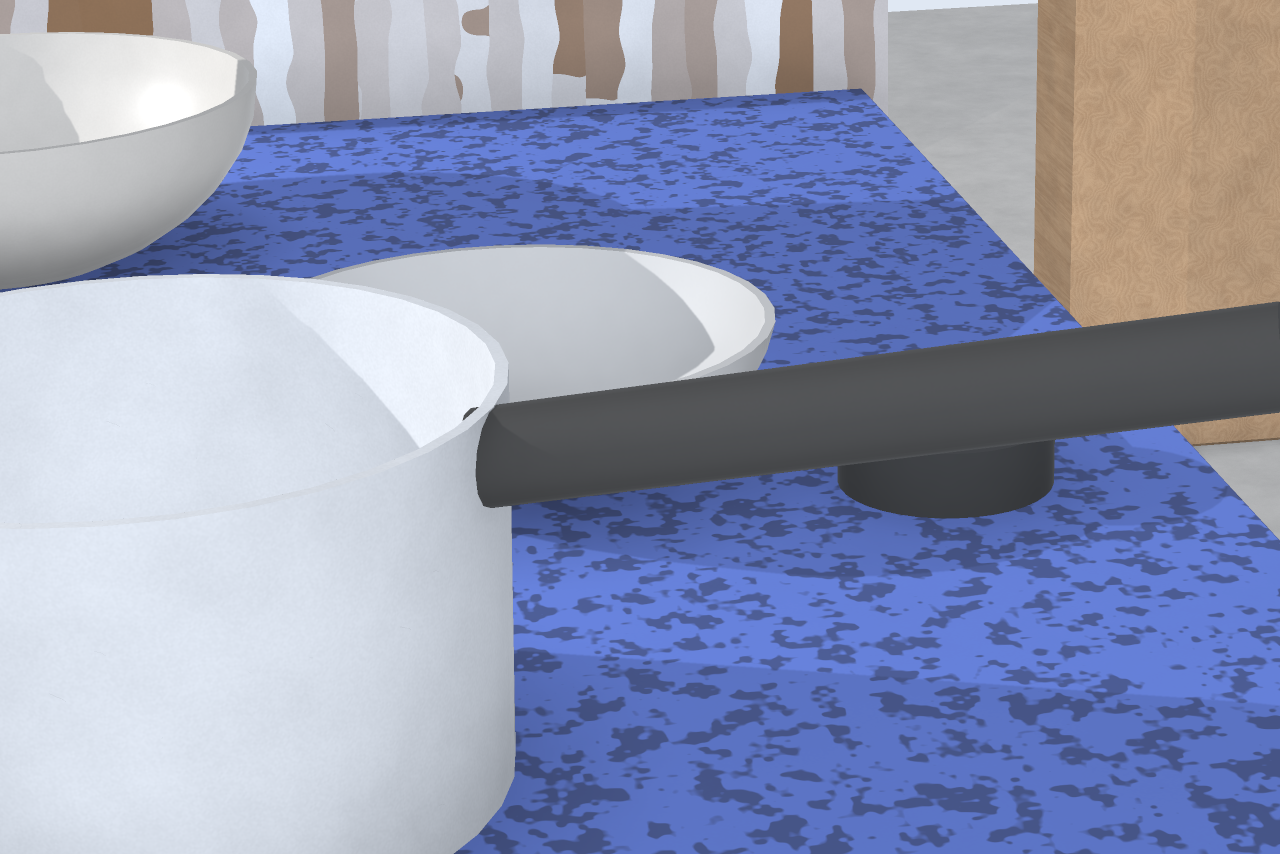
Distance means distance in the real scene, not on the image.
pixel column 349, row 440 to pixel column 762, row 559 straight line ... 5.0 inches
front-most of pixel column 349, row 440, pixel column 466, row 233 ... pixel column 349, row 440
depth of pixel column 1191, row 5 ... 120.5 inches
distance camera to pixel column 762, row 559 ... 31.9 inches
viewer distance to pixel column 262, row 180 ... 47.1 inches
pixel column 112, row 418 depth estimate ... 29.5 inches
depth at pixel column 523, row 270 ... 37.3 inches
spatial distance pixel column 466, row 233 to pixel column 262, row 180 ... 4.7 inches
